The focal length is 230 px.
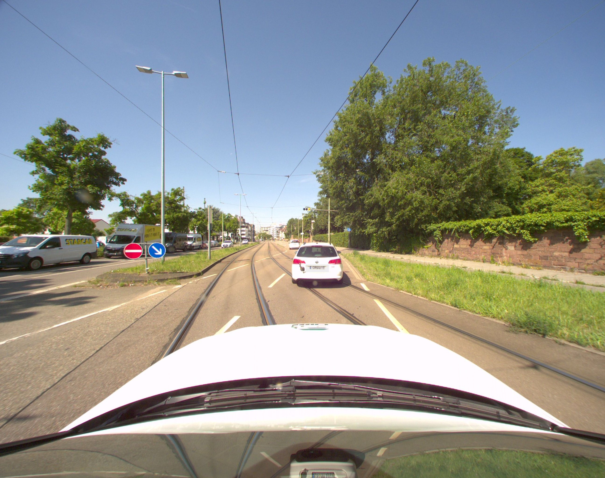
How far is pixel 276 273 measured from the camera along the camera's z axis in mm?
10400

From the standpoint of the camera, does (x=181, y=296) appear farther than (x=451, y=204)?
No

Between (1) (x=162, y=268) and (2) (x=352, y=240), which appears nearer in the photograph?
(1) (x=162, y=268)

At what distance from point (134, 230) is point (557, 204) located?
6220cm

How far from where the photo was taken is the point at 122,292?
22.1ft

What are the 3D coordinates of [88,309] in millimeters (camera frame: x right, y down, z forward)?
(-4952, 1608, 5131)

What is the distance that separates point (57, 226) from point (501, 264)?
232ft

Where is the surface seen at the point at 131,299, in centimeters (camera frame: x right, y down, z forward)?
(-467, 162, 603)

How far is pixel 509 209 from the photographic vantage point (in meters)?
46.2

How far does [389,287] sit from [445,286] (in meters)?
1.56

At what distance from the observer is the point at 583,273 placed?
29.5 ft

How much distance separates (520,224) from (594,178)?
72.1 metres

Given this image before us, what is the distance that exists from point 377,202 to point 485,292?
54.8 feet

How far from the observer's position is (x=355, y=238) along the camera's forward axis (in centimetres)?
3283

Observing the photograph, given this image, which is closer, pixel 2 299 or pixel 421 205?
pixel 2 299

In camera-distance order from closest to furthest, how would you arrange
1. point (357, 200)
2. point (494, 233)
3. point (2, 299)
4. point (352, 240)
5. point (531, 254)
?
point (2, 299) < point (531, 254) < point (494, 233) < point (357, 200) < point (352, 240)

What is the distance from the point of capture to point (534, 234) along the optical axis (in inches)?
425

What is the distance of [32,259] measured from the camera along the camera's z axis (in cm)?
1191

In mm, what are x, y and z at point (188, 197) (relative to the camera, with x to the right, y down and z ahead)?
(-18092, -6013, 34481)

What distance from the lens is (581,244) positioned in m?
9.12

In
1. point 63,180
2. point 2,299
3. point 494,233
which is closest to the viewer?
point 2,299

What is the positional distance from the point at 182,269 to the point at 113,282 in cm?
279

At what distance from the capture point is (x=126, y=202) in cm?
2489
